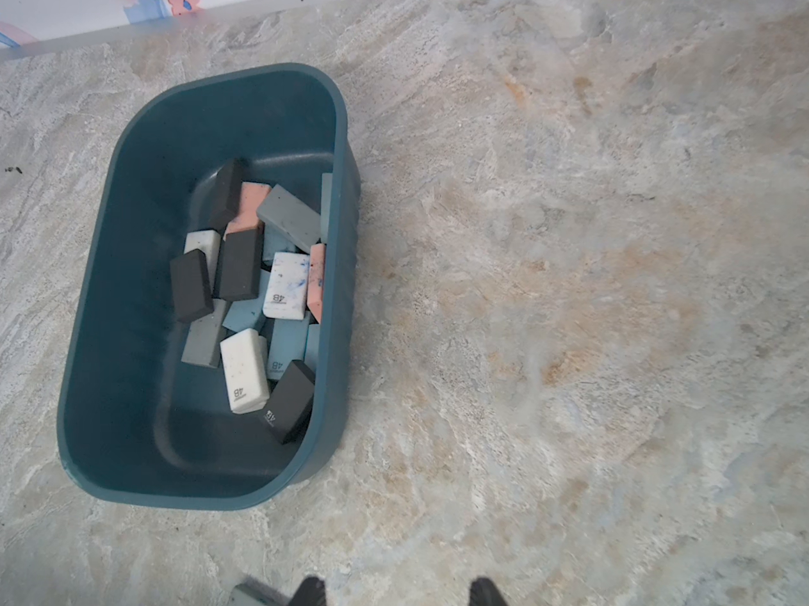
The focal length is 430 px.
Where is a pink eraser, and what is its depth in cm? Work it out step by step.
Pixel: (255, 192)
Edge pixels: (241, 230), (258, 183)
Apparent size = √((258 - 241)² + (230 - 183)²) = 50 px
True size ≈ 3.6 cm
Depth = focal length · true size / apparent size = 430 · 3.6 / 50 = 31.0 cm
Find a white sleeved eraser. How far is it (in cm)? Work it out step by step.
Pixel: (242, 350)
Edge pixels: (240, 331), (254, 410)
Apparent size = √((254 - 240)² + (410 - 331)²) = 80 px
True size ≈ 4.8 cm
Depth = focal length · true size / apparent size = 430 · 4.8 / 80 = 25.8 cm
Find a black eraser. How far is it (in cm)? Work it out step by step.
Pixel: (191, 281)
Edge pixels: (188, 252), (195, 319)
Apparent size = √((195 - 188)² + (319 - 252)²) = 67 px
True size ≈ 4.6 cm
Depth = focal length · true size / apparent size = 430 · 4.6 / 67 = 29.5 cm
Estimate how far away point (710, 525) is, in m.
0.21
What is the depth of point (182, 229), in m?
0.33
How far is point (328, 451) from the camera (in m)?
0.24
